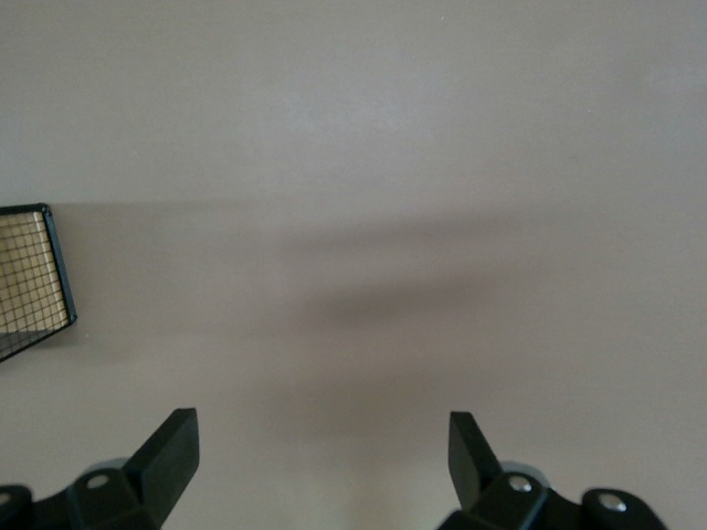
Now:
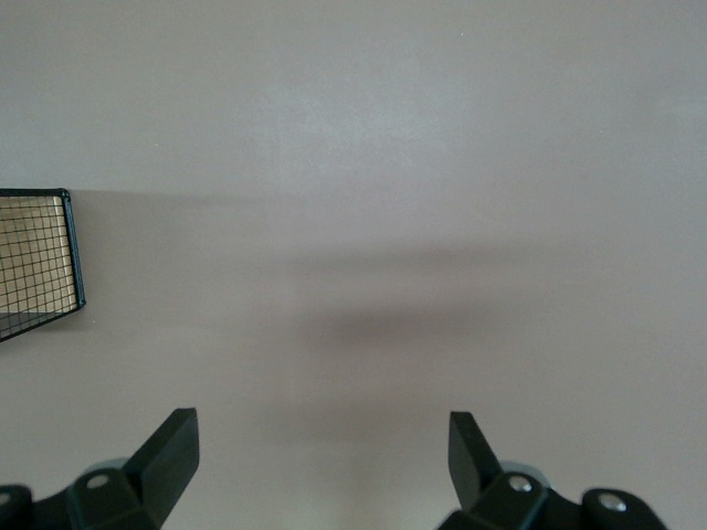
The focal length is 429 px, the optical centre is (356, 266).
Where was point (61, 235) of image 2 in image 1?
[45, 251]
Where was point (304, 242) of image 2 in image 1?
[294, 242]
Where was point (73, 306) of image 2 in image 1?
[64, 322]
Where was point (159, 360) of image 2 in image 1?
[157, 369]
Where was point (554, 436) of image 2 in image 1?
[556, 418]
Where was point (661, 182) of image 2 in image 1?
[652, 159]
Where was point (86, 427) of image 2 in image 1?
[89, 441]
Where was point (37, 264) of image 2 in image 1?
[22, 283]
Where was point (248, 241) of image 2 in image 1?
[237, 244]
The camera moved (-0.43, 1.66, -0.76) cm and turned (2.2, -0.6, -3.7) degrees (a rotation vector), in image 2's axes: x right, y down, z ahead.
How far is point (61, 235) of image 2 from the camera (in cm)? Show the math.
Same point in image 1: (45, 251)
Lens distortion: small
With the camera's turn undone = (45, 251) rotated by (-2.2, 0.6, 3.7) degrees = (53, 248)
Parallax in y = 248 - 235 = 13 px
Pixels from centre = 248 - 266 = -18 px
Depth = (focal length * move down - pixels from centre * move ahead) / parallax = (429 * 1.66 - (-18) * (-0.76)) / 13 = (712.14 - 13.68) / 13 = 698.46 / 13 = 53.7 cm
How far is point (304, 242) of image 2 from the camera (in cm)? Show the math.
Same point in image 1: (294, 242)
Lens distortion: small
With the camera's turn undone = (294, 242) rotated by (-2.2, 0.6, 3.7) degrees = (300, 255)
Parallax in y = 255 - 242 = 13 px
Pixels from centre = 255 - 266 = -11 px
Depth = (focal length * move down - pixels from centre * move ahead) / parallax = (429 * 1.66 - (-11) * (-0.76)) / 13 = (712.14 - 8.36) / 13 = 703.78 / 13 = 54.1 cm
